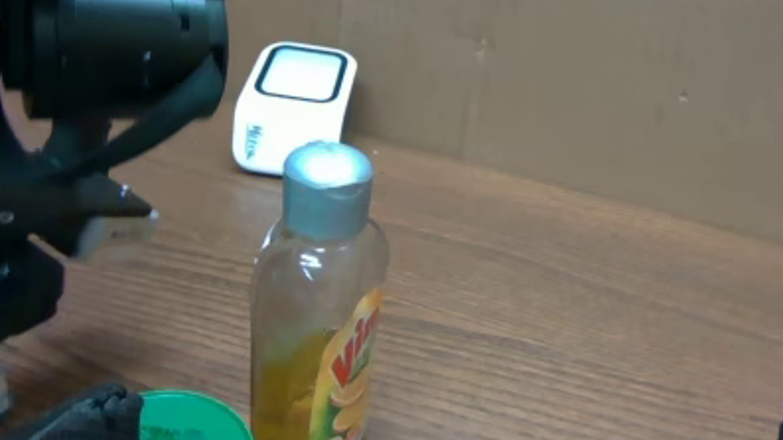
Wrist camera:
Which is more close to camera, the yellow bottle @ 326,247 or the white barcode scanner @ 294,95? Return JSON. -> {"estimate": "yellow bottle"}
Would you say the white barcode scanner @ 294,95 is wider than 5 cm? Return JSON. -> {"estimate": true}
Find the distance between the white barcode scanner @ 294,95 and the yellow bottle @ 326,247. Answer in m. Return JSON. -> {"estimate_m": 0.358}
